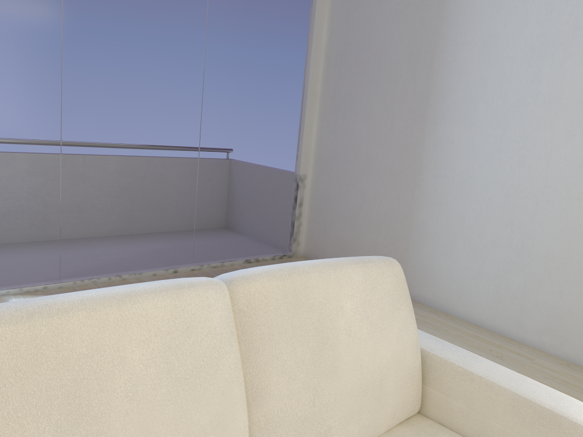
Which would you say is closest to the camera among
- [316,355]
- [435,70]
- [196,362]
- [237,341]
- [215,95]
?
[196,362]

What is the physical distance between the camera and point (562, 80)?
292 cm

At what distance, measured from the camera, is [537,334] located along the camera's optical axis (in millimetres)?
3106

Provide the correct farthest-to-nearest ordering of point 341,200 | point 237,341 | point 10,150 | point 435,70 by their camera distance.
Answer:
point 341,200 > point 435,70 > point 10,150 > point 237,341

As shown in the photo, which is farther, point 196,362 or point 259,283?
point 259,283

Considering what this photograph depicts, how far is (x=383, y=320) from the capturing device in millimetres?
1447

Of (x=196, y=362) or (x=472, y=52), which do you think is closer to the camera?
(x=196, y=362)

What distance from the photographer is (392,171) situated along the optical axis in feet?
12.7

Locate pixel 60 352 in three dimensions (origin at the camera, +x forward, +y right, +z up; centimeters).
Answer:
(90, -41, -24)

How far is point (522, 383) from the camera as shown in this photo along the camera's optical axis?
4.61ft

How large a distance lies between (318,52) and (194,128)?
1.35 m

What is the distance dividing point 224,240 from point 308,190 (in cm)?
95

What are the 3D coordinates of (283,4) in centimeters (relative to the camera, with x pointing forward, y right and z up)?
(406, -7, 172)

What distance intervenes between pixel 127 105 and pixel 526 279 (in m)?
2.83

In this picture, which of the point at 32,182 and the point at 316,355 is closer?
the point at 316,355

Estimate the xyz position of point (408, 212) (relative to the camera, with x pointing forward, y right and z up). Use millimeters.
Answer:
(3790, 878, 45)

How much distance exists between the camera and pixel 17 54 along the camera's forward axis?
2.94 meters

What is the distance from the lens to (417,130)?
3.70 metres

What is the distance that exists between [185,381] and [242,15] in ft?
11.1

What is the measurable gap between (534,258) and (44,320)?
292cm

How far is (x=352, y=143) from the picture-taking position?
165 inches

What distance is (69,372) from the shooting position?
2.95 ft

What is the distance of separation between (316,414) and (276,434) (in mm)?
120
